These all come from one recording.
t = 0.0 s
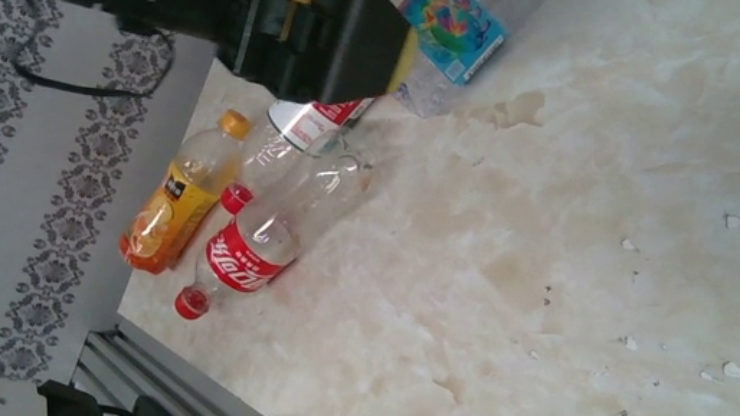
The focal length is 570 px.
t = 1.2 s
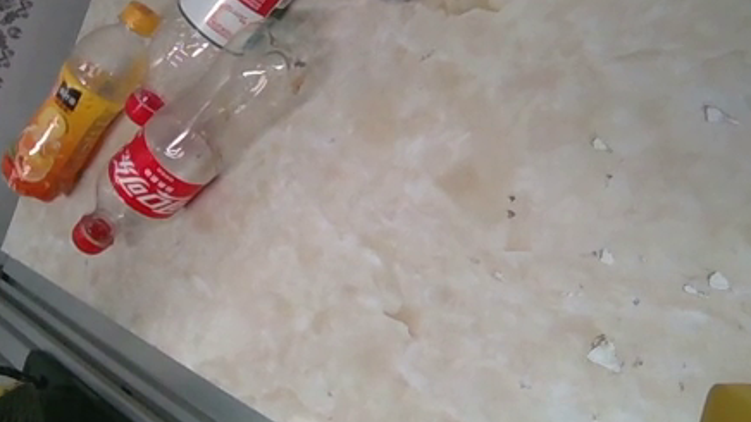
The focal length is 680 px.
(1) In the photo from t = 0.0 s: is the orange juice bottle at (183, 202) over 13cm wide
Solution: No.
